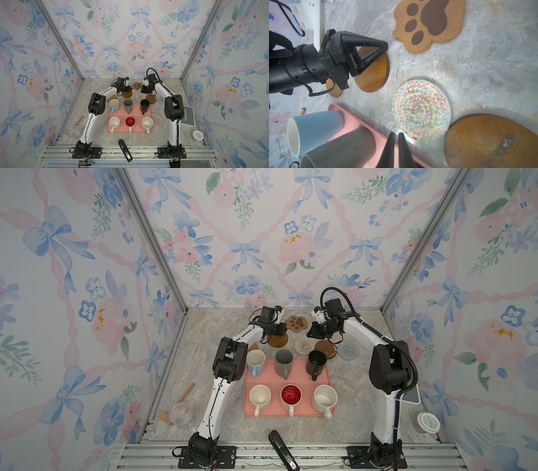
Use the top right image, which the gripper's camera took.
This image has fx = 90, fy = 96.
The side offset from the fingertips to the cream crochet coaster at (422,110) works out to 4.7 cm to the right.
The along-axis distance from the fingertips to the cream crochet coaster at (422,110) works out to 6.7 cm.
